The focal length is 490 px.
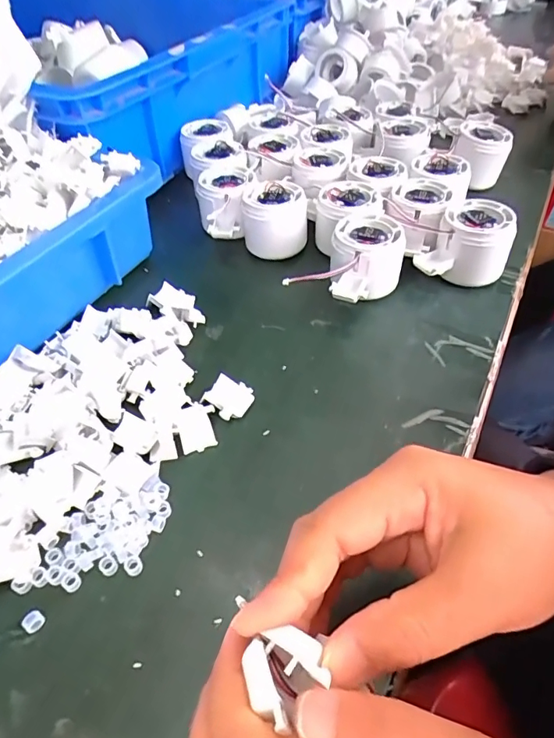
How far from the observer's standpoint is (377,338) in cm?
38.1

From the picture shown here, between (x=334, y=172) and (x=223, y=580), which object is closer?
(x=223, y=580)

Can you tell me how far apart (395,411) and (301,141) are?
328mm

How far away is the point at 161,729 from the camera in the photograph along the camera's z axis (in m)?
0.213

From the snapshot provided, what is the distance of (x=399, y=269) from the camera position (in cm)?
40.2

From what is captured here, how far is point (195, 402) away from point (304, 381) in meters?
0.079

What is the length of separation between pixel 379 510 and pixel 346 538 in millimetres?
15

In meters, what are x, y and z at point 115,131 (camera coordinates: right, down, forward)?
(-0.152, -0.224, 0.459)

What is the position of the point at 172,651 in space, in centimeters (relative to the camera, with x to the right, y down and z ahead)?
(-5.0, 13.5, 23.4)

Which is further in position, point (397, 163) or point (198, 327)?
point (397, 163)

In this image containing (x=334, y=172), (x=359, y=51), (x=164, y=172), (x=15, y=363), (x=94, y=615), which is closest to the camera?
(x=94, y=615)

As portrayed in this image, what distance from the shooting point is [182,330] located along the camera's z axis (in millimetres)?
376

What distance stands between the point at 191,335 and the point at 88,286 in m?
0.091

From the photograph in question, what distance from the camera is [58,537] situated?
0.272 metres

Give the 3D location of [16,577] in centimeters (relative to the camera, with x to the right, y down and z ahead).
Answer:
(-13.6, 10.9, 25.4)

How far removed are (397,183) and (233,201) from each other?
0.493ft

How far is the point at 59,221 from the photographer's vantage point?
0.355m

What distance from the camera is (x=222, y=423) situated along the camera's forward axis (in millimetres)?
321

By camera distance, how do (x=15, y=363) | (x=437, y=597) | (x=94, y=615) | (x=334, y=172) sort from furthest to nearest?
1. (x=334, y=172)
2. (x=15, y=363)
3. (x=94, y=615)
4. (x=437, y=597)

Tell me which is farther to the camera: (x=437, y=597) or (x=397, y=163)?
(x=397, y=163)

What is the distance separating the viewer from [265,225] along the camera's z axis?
427 millimetres

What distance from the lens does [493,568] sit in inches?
6.43

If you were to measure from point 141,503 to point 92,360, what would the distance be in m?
0.118
